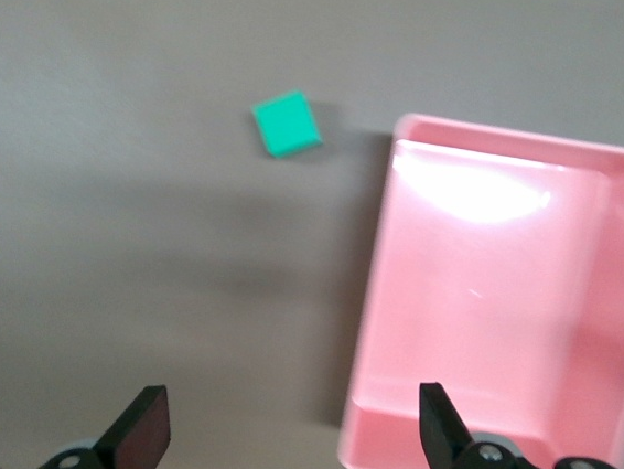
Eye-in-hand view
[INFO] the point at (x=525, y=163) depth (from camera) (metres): 0.43
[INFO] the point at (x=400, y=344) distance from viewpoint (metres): 0.47
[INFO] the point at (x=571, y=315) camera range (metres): 0.44
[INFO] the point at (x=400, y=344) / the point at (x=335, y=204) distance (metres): 0.17
